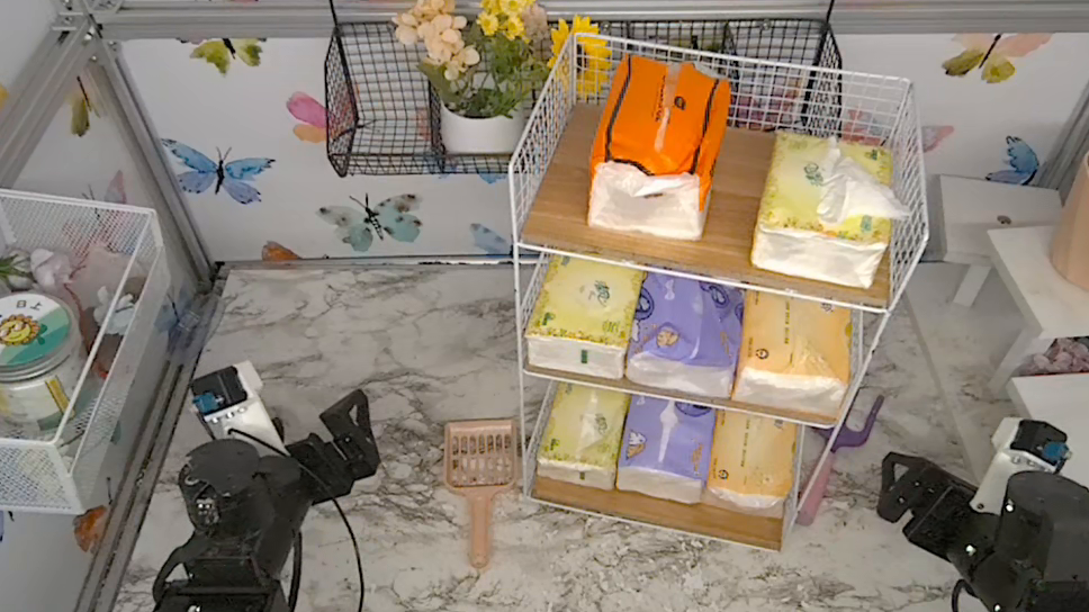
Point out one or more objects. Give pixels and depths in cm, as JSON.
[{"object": "orange tissue pack", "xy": [658, 144], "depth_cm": 64.8}, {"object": "green tissue pack with tissue", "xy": [827, 206], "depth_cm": 63.0}, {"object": "artificial flowers in white pot", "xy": [485, 83], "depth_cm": 94.2}, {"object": "white wire three-tier shelf", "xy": [714, 254], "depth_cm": 67.6}, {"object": "purple plastic scoop", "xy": [842, 435], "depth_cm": 105.4}]
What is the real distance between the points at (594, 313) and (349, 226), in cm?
57.9
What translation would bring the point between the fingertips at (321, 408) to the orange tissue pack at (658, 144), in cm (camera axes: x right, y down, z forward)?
30.3, -21.3, -15.8
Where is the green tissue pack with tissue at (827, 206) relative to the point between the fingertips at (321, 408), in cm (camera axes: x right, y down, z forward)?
42.7, -16.3, -17.5
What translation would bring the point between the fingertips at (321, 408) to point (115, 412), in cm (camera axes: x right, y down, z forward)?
-14.7, -0.4, -9.2
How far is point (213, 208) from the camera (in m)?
1.18
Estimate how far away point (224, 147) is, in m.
1.11
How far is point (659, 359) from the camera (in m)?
0.77
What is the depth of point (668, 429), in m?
0.97
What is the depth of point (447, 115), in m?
0.93
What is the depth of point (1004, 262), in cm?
91.9
